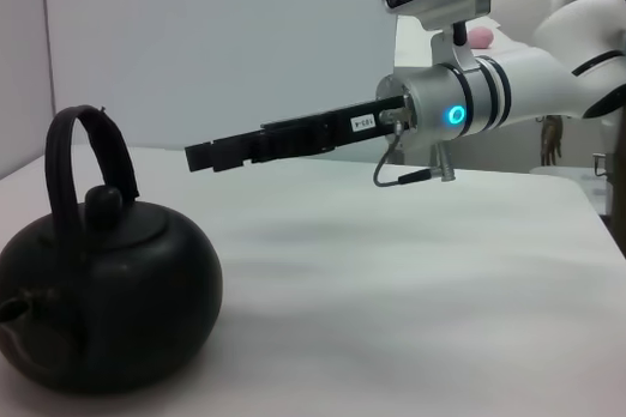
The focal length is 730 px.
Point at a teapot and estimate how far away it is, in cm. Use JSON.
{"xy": [106, 288], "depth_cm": 37.9}
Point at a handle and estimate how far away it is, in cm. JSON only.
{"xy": [106, 138], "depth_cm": 44.9}
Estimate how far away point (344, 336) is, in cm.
47.6
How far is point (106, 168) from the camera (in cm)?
45.6
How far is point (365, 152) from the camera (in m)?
0.86
